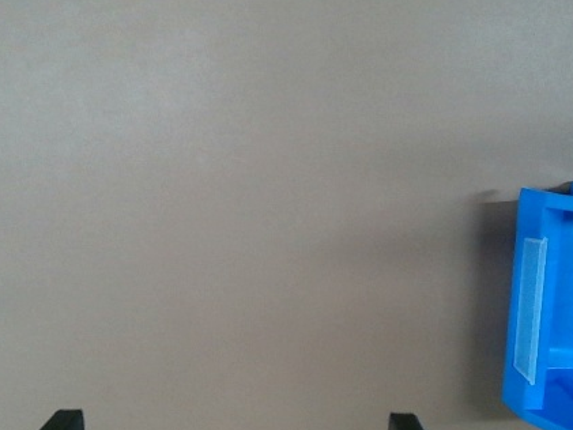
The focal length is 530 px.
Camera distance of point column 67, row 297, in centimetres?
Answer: Roughly 59.6 centimetres.
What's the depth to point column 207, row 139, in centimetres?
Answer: Roughly 56.8 centimetres.
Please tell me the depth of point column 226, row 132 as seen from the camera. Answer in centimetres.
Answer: Roughly 56.8 centimetres.
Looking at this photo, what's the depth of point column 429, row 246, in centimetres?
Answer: Roughly 58.3 centimetres.
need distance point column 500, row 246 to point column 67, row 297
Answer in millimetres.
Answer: Roughly 491 millimetres.
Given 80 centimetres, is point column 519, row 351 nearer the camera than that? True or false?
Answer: True.
